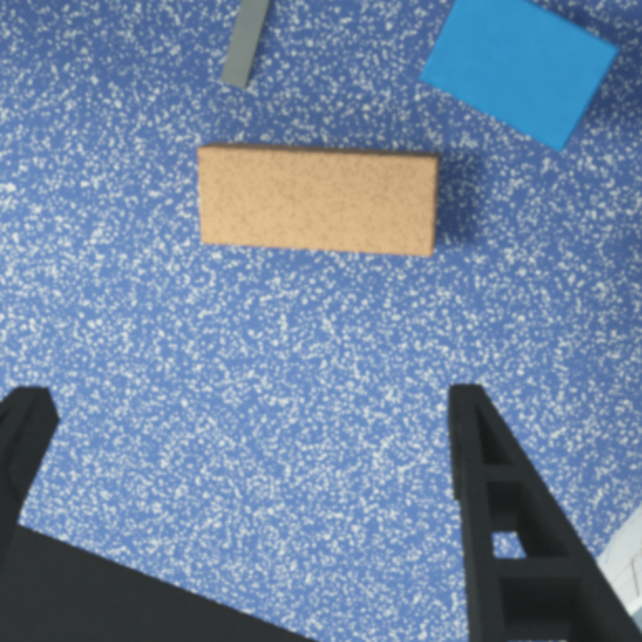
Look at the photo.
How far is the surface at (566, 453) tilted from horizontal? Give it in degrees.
0
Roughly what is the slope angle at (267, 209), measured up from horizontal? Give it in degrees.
0
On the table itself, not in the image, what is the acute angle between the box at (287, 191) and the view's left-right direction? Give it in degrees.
0
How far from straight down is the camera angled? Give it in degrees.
21
